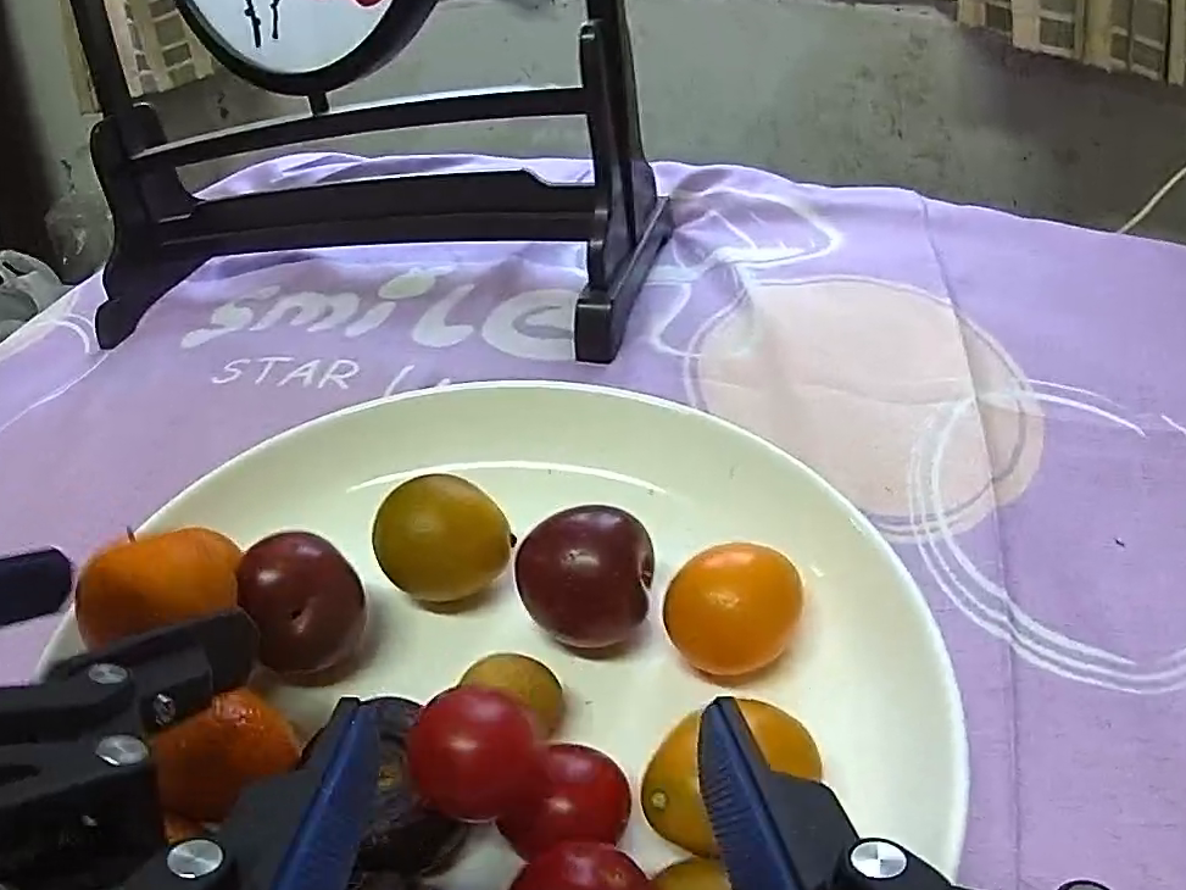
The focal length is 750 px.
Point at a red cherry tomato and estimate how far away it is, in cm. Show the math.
Location: (472, 741)
Endpoints: (407, 754), (536, 754)
Apparent span = 536 - 407 = 129 px
Real span ~ 2.6 cm
Distance = focal length * real span / apparent span = 750 * 2.6 / 129 = 15.1 cm
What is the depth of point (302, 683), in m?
0.22
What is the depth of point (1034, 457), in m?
0.24
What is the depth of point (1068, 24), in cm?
45.4
